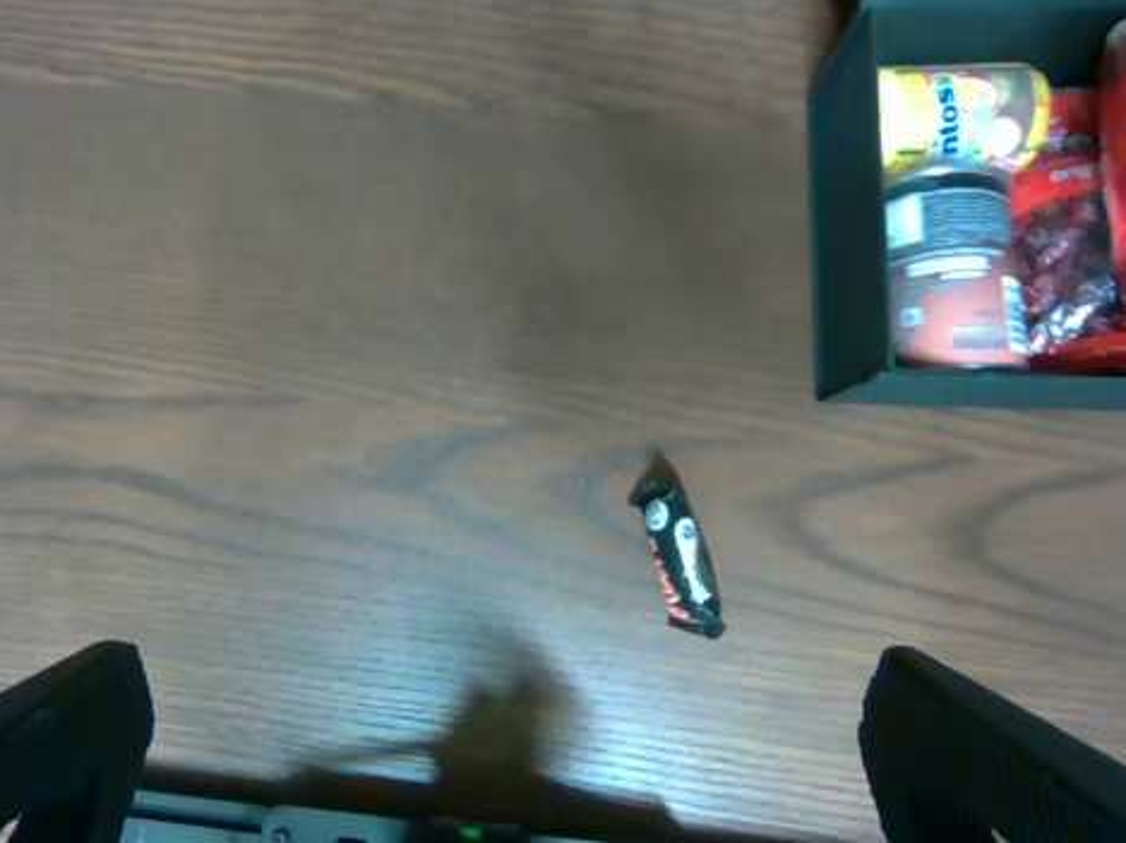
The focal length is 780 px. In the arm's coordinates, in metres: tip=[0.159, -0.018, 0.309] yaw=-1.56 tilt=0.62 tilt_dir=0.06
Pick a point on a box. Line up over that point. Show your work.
Box: at (927, 22)
Where the gripper would land: (513, 576)
Offset right in the image ≈ 0.198 m
Offset up in the image ≈ 0.266 m
Image right, in the arm's axes = (cos(yaw), sin(yaw)) = (cos(-1.56), sin(-1.56)) = (0.011, -1.000)
Image up, in the arm's axes = (-sin(yaw), cos(yaw)) = (1.000, 0.011)
Move = offset right × image right + offset up × image up = 0.198 × (0.011, -1.000) + 0.266 × (1.000, 0.011) = (0.268, -0.195) m
Goal = tip + move = (0.159, -0.018) + (0.268, -0.195) = (0.427, -0.213) m
Distance to move = √(0.268² + (-0.195)²) = 0.331 m
Lined up already (within 0.02 m)? 0.331 ≥ 0.02, so no
